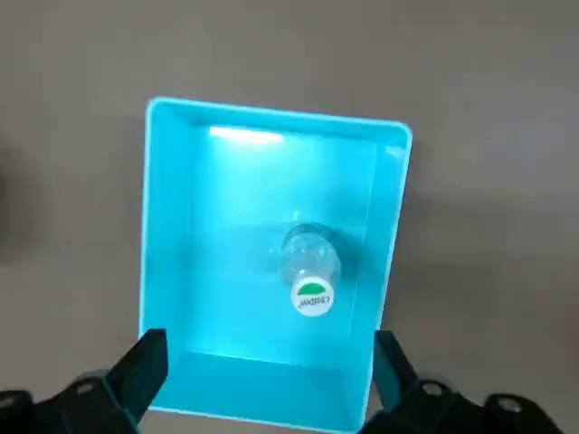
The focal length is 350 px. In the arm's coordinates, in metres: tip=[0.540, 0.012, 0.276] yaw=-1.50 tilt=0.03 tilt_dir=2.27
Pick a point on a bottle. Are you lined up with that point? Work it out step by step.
Bottle: at (310, 259)
Spot straight below the gripper: (290, 250)
Error right in the picture ≈ 0.018 m
Error up in the picture ≈ 0.002 m
Picture right, in the arm's axes = (cos(yaw), sin(yaw)) = (cos(-1.50), sin(-1.50)) = (0.071, -0.997)
Picture up, in the arm's axes = (-sin(yaw), cos(yaw)) = (0.997, 0.071)
Move = error right × picture right + error up × picture up = 0.018 × (0.071, -0.997) + 0.002 × (0.997, 0.071) = (0.003, -0.018) m
Goal = tip + move = (0.540, 0.012) + (0.003, -0.018) = (0.543, -0.006) m
Distance to move = √(0.003² + (-0.018)²) = 0.018 m
Lined up (within 0.02 m)? 0.018 < 0.02, so yes
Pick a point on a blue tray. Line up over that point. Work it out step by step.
Blue tray: at (236, 175)
Spot straight below the gripper: (290, 250)
Error right in the picture ≈ -0.068 m
Error up in the picture ≈ 0.067 m
Picture right, in the arm's axes = (cos(yaw), sin(yaw)) = (cos(-1.50), sin(-1.50)) = (0.071, -0.997)
Picture up, in the arm's axes = (-sin(yaw), cos(yaw)) = (0.997, 0.071)
Move = error right × picture right + error up × picture up = -0.068 × (0.071, -0.997) + 0.067 × (0.997, 0.071) = (0.062, 0.073) m
Goal = tip + move = (0.540, 0.012) + (0.062, 0.073) = (0.602, 0.085) m
Distance to move = √(0.062² + 0.073²) = 0.096 m
Lined up before the move (within 0.02 m)? 0.096 ≥ 0.02, so no
